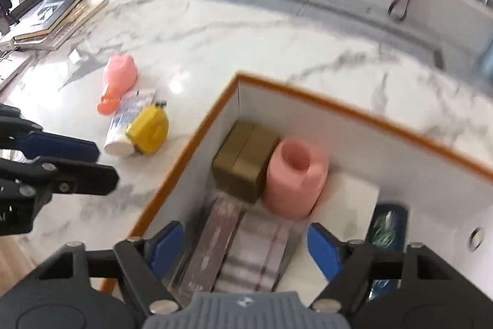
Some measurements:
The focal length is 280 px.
Query: Give me the longest visible dimension of the pink cup. Use centimeters.
Result: My estimate is 7.5 centimetres.
Query: will need to grip the pink cup, how wide is it
Use centimeters.
Result: Maybe 5.0 centimetres.
Query: Tell me which of the olive block and the orange box is more distant from the lens.
Result: It would be the olive block.
